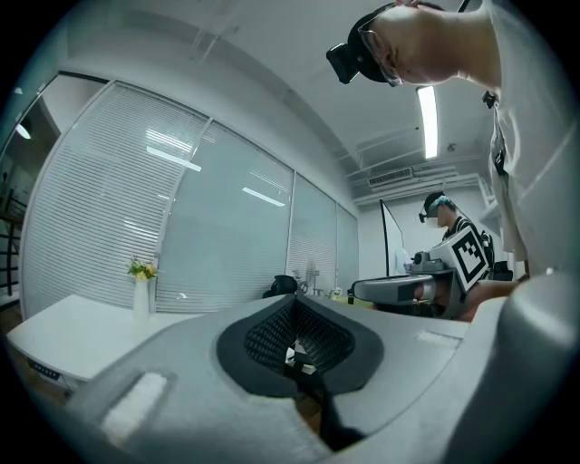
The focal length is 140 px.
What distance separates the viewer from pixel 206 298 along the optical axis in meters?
0.832

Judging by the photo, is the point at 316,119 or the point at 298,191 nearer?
the point at 298,191

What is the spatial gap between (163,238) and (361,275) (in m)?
3.336

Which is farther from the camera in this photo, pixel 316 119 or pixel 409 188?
pixel 409 188

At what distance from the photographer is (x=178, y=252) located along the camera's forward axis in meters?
0.756

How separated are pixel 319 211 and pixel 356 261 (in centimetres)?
160.9

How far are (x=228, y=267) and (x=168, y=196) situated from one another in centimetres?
68.5

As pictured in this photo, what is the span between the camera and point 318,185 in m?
2.038

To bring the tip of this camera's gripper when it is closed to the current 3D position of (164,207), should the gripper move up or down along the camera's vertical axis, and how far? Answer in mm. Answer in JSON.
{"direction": "up", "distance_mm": 213}

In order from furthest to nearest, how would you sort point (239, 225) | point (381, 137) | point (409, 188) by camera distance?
point (409, 188) > point (381, 137) > point (239, 225)

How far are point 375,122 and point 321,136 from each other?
39.78 inches

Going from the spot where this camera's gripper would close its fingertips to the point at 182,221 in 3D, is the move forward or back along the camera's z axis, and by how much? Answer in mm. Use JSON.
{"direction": "forward", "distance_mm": 691}

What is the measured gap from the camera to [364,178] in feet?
9.711

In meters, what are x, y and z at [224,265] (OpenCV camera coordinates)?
(-0.507, 0.261, 0.972)

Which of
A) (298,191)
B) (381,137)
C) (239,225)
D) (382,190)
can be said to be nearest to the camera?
(239,225)

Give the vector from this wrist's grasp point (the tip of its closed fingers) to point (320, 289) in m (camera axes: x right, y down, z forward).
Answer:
(0.398, 0.746, 1.648)

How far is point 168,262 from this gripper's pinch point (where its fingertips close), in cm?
100.3

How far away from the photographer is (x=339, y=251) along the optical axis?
226.4cm

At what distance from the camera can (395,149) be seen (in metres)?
2.066

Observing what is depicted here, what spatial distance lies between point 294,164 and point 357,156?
5.364ft

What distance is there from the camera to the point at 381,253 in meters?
2.682

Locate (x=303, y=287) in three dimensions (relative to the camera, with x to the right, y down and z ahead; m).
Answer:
(0.146, 0.661, 1.517)

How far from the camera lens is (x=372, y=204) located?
312.6cm

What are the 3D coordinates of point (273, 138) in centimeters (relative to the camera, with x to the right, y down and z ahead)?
(-21.4, -114.8, 149.1)

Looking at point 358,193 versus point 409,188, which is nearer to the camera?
point 409,188

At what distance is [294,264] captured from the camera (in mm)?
1485

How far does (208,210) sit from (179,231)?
0.859 ft
